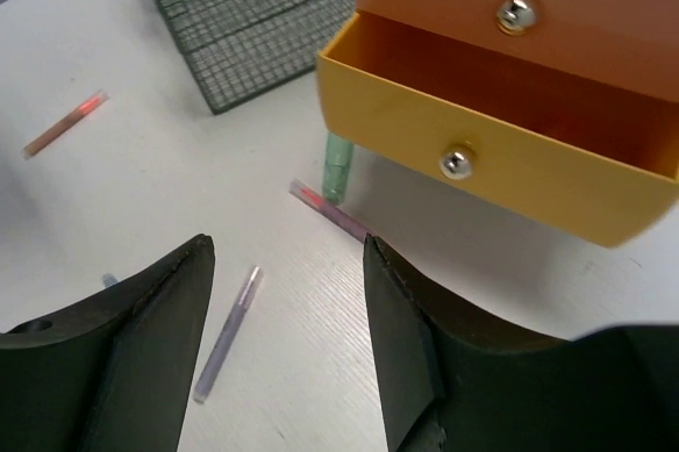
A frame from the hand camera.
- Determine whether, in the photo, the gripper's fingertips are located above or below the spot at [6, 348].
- Above.
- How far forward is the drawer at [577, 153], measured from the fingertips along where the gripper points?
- 9.1 centimetres.
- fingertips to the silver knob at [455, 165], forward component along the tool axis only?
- 11.6 centimetres.
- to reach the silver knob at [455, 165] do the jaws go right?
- Yes.
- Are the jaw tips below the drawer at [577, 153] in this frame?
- Yes.
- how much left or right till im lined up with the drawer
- Right by 15.1 centimetres.
